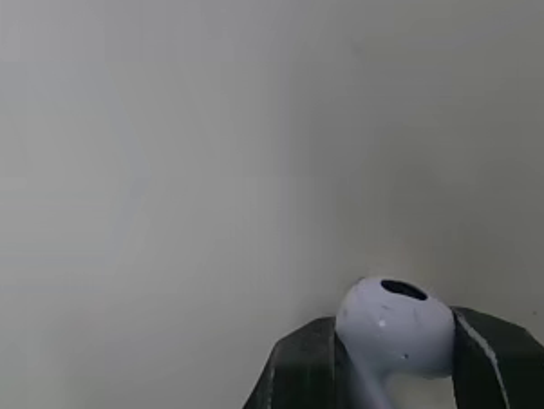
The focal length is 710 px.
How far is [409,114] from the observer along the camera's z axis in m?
0.091

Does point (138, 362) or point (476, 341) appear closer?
point (476, 341)

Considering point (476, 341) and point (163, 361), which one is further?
point (163, 361)

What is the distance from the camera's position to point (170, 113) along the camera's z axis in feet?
0.312

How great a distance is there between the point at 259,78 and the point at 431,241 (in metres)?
0.032

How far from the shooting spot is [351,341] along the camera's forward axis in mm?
89

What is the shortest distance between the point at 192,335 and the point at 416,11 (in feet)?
0.180

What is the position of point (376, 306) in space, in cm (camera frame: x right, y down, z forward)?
(1.4, 1.3, 9.0)

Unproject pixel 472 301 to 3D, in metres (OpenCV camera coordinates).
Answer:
(0.028, 0.014, 0.097)

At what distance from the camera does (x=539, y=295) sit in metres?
0.095

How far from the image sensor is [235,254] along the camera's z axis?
10.0 cm

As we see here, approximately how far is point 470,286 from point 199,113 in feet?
0.144

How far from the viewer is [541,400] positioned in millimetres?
68

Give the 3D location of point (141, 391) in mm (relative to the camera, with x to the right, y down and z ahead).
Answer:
(-20, 29, 108)

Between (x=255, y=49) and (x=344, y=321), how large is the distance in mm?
36

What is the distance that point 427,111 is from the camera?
0.297 feet

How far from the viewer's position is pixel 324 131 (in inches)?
3.66

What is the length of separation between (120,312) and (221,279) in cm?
1.6

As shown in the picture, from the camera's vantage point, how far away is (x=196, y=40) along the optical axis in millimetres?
92
